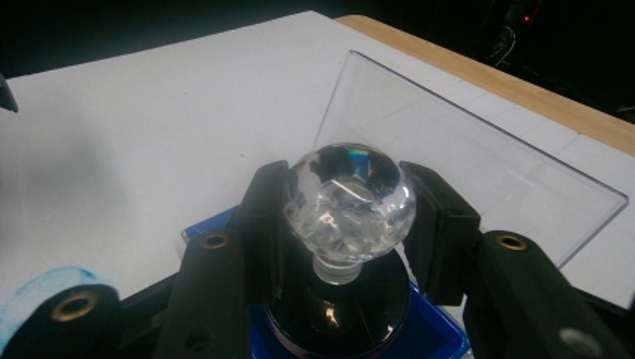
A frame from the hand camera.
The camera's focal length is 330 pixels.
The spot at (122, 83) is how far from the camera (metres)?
About 0.333 metres
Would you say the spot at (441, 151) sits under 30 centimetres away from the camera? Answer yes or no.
Yes
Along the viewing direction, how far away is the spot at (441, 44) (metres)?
About 1.306 metres
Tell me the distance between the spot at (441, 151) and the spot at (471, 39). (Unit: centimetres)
About 144.2 centimetres
